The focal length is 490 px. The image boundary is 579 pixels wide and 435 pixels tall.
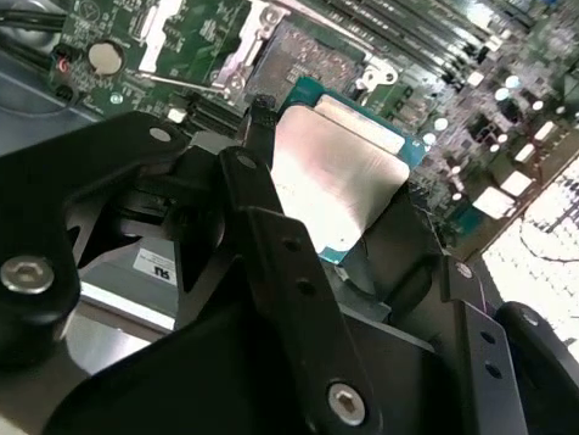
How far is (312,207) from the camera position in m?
0.151

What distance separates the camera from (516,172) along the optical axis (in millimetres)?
309

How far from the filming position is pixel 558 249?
39.7 cm

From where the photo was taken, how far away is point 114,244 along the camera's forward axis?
0.327 ft

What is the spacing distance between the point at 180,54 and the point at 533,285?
0.347 m

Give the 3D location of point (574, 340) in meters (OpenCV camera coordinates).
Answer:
(0.142, 0.061, 0.239)

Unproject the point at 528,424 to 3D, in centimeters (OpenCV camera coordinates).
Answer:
(4.7, 4.1, 9.5)

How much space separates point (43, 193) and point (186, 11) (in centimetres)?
24.2

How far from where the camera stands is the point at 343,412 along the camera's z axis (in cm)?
6.2

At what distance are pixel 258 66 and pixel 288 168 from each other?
0.177m

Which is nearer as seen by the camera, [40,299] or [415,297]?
[40,299]

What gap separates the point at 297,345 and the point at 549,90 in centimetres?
30.5

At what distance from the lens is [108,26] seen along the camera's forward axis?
29.2 centimetres

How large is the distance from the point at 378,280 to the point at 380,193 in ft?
0.088

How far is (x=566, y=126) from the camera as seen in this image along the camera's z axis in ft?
0.992

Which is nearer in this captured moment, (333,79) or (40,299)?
(40,299)

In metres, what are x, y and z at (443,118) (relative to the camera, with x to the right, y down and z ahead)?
(0.102, -0.065, 0.316)

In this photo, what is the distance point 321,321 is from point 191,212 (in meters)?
0.045

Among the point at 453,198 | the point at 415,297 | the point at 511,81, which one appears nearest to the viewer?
the point at 415,297

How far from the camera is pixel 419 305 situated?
11.6 centimetres

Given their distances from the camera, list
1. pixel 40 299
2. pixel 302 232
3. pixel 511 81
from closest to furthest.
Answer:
pixel 40 299
pixel 302 232
pixel 511 81

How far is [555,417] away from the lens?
0.092 meters

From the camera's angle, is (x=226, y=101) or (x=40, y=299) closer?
(x=40, y=299)
